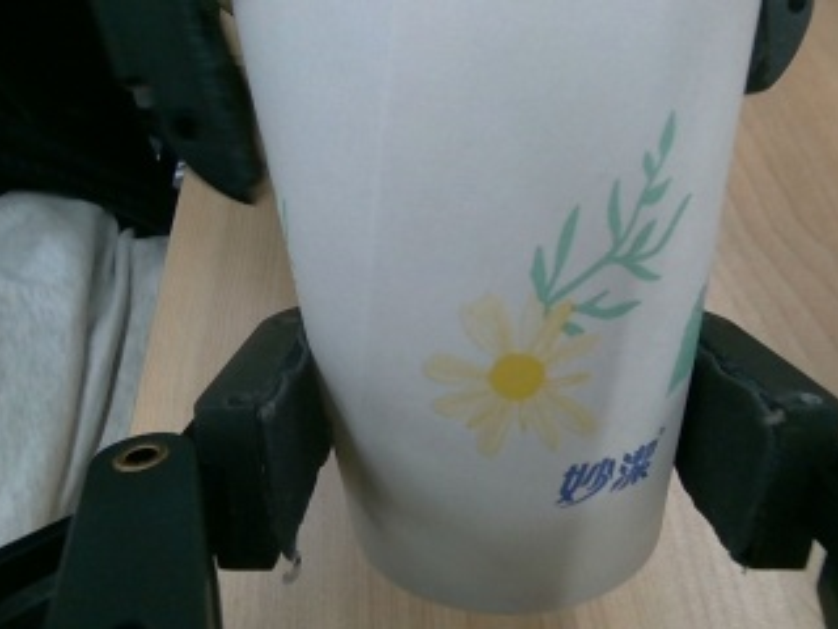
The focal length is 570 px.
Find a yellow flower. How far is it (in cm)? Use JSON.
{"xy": [509, 391], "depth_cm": 6.8}
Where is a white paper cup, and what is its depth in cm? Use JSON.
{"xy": [501, 134], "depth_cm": 5.4}
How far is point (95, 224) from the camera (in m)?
0.276
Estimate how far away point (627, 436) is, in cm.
7.4
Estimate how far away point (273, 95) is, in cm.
6.2
